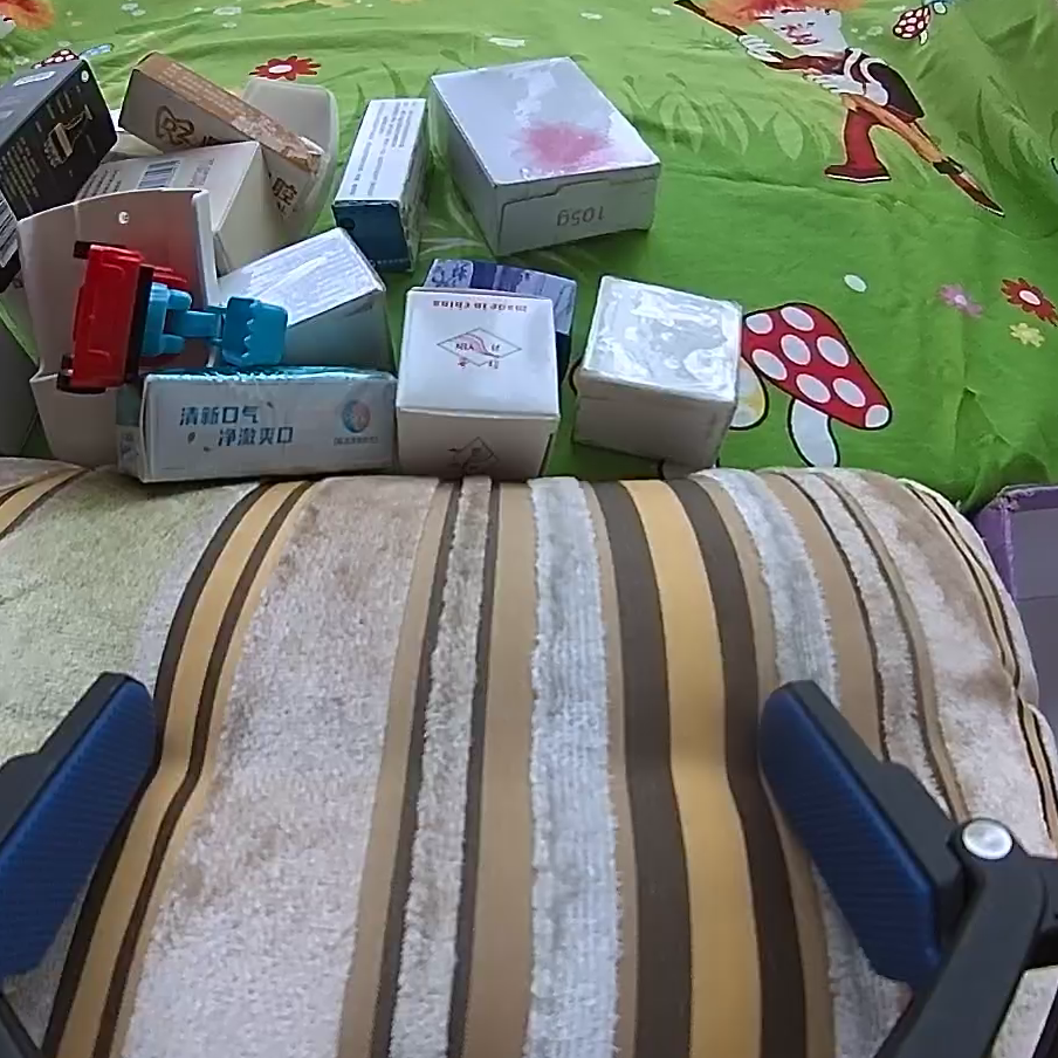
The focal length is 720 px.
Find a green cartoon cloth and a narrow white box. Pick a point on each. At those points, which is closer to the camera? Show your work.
Green cartoon cloth: at (905, 163), depth ≈ 30.6 cm
Narrow white box: at (658, 375), depth ≈ 18.8 cm
Depths: 18.8 < 30.6
Closer to the camera: narrow white box
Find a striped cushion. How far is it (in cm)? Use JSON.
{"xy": [457, 940], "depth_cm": 7.6}
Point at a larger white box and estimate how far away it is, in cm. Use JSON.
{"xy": [548, 163], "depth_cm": 23.7}
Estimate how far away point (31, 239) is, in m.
0.183
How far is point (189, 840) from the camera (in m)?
0.087
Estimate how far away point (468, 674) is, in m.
0.107
